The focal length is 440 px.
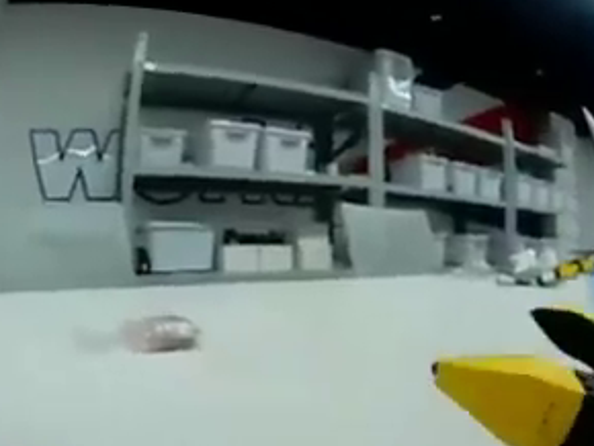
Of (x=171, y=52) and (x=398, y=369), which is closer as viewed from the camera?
(x=398, y=369)

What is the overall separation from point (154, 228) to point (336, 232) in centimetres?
127.8

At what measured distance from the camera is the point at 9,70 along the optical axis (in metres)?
2.277

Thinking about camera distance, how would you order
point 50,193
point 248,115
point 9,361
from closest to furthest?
point 9,361 < point 50,193 < point 248,115

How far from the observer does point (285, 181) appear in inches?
97.25

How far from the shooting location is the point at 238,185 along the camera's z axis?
8.697 feet

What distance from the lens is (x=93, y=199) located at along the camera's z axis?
2542mm

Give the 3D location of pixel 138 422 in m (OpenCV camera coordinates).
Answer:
(-0.092, 0.111, 0.218)

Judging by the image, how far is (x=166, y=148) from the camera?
2281 mm

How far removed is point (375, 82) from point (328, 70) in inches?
27.20

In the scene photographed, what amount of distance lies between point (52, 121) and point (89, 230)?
1631 mm

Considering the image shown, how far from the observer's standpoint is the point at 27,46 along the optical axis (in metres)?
2.332

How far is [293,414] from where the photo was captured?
0.239m

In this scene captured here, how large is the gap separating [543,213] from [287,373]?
4386 millimetres

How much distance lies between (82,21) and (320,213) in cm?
226.4

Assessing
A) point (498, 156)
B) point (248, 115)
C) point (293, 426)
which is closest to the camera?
point (293, 426)

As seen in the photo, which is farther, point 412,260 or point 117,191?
point 117,191

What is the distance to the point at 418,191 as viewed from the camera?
297.0 cm

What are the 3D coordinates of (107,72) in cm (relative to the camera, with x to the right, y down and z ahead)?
(-125.2, -102.9, 259.1)

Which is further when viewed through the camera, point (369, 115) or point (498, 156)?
point (498, 156)

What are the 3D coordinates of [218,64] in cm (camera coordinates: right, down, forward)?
(-56.2, -114.2, 294.1)

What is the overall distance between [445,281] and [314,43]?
2.789m

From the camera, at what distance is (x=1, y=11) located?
2.125 meters
